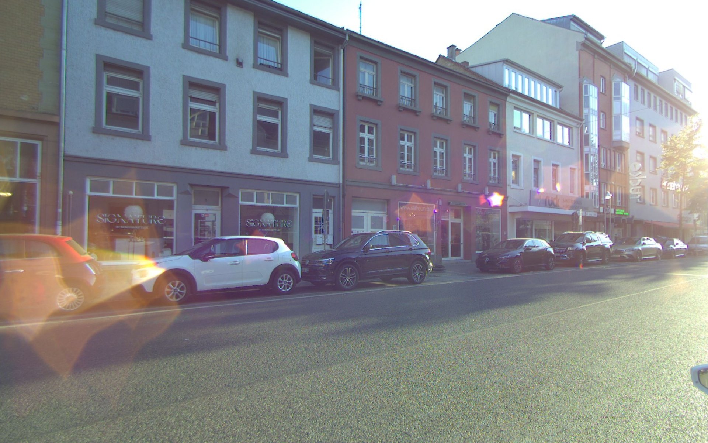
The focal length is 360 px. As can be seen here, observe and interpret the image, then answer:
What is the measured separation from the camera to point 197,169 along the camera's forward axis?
479 inches

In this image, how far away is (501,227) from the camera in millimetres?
22059

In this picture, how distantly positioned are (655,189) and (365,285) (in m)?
41.3

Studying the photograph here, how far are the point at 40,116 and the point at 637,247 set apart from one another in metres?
29.1

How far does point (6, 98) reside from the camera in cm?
951

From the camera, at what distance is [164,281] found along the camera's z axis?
7722 mm

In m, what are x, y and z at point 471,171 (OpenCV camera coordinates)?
(6.54, -2.90, 20.75)

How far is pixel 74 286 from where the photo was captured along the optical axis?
6.98 meters

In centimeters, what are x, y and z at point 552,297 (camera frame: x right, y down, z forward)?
(443, 159, 819)

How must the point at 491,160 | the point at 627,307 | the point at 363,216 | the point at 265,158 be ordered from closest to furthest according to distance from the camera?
the point at 627,307 < the point at 265,158 < the point at 363,216 < the point at 491,160

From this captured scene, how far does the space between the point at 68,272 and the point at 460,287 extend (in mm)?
8846

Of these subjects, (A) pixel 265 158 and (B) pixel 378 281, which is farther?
(A) pixel 265 158

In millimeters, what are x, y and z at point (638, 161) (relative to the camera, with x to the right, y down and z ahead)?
(27474, -5877, 35425)

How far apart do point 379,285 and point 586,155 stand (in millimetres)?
25331

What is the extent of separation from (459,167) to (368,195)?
21.0 feet

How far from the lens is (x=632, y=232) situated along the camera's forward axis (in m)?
33.9

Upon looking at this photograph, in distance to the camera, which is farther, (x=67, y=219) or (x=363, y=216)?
(x=363, y=216)

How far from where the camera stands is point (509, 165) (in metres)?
22.6

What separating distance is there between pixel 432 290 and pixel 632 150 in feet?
108

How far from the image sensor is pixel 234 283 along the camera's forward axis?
8.60 m

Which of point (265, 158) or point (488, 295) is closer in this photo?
point (488, 295)

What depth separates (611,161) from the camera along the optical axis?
31468 mm

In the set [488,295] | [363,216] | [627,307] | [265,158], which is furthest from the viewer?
[363,216]
